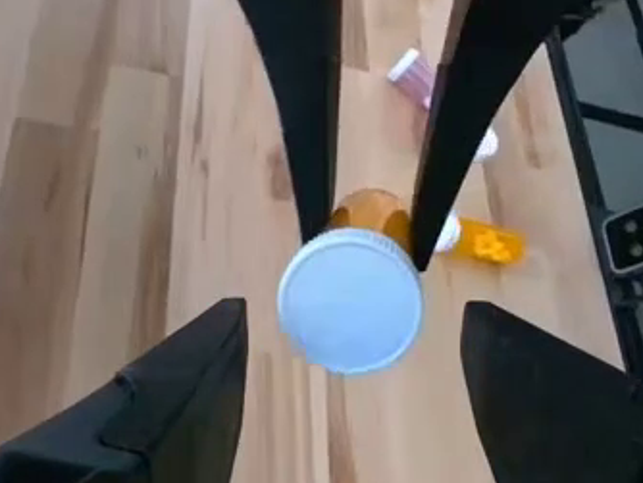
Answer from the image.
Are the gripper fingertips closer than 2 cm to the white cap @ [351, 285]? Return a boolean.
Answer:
True
